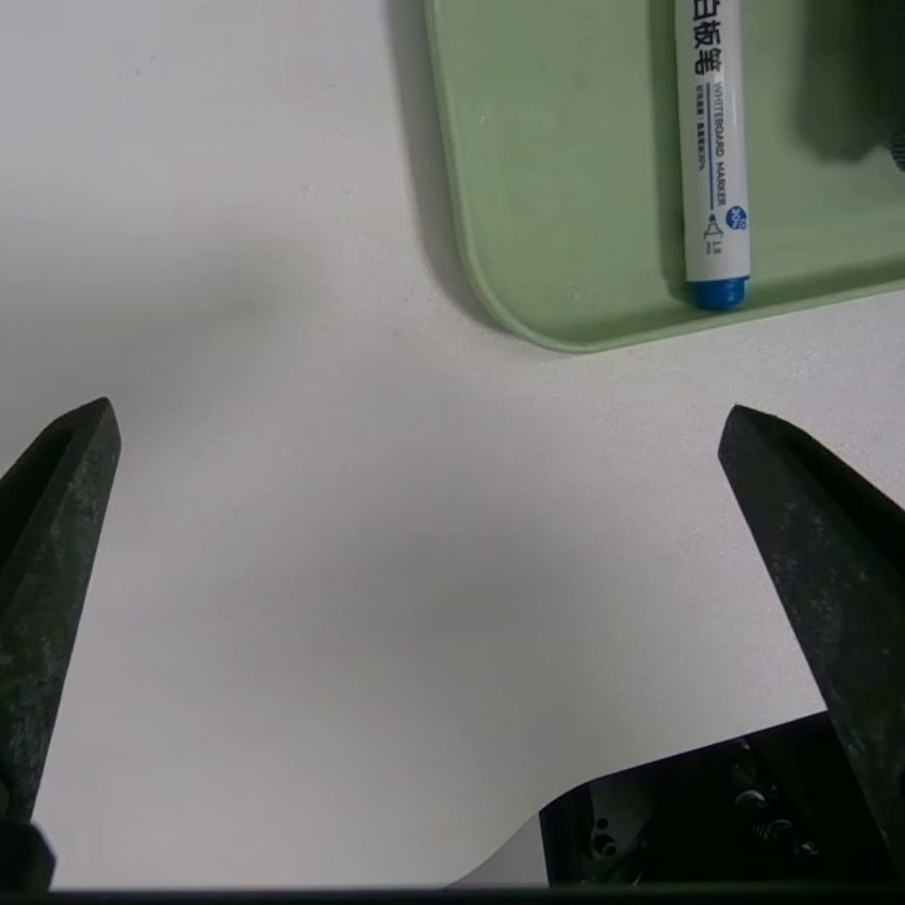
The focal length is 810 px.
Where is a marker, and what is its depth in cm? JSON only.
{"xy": [728, 221], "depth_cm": 21.4}
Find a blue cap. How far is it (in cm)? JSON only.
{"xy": [717, 293], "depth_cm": 22.1}
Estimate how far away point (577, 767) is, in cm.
26.0
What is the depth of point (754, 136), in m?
0.227
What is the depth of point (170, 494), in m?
0.218
